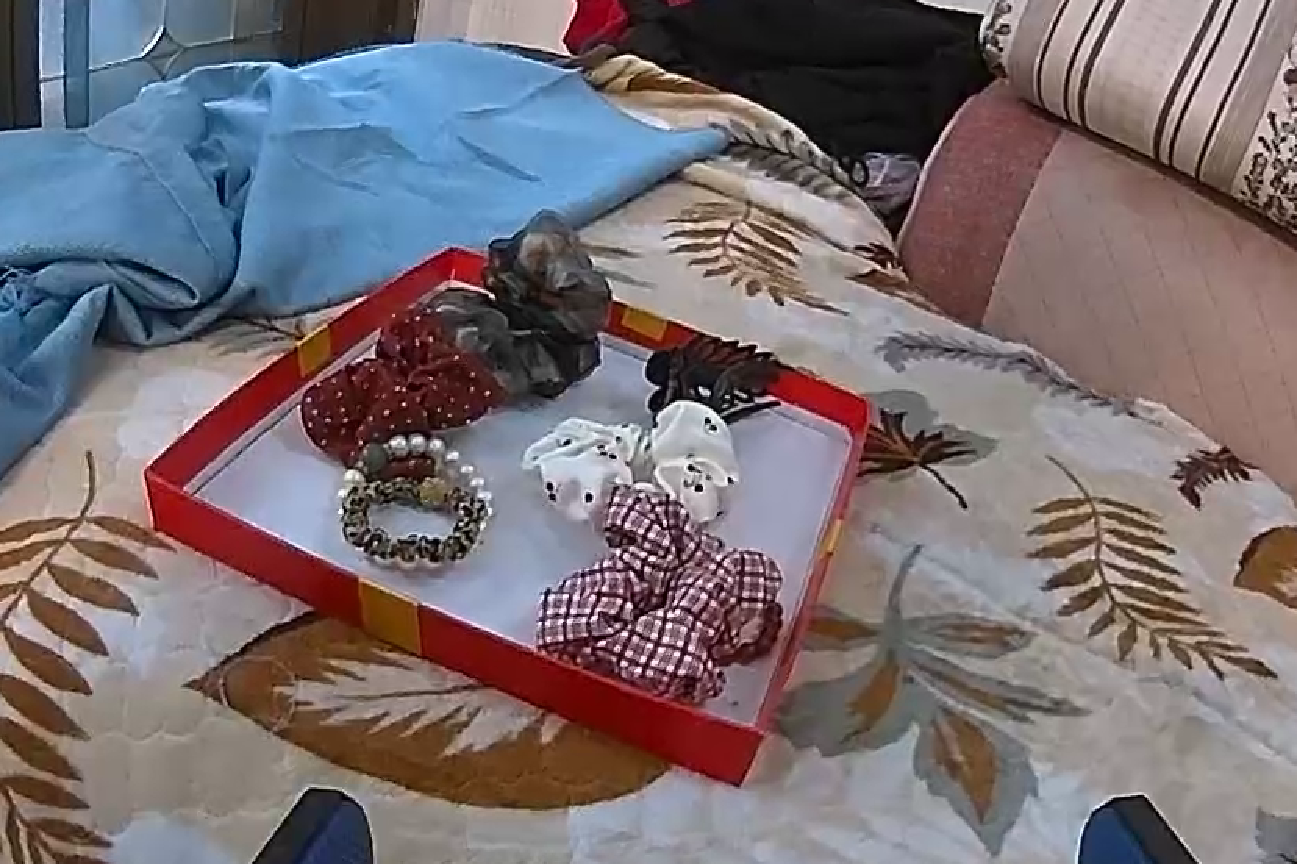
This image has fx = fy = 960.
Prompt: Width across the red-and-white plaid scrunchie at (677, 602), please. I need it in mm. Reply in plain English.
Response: The red-and-white plaid scrunchie at (677, 602) is approximately 70 mm in width.

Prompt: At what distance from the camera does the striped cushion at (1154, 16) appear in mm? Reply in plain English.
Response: Looking through the camera, the striped cushion at (1154, 16) is about 619 mm away.

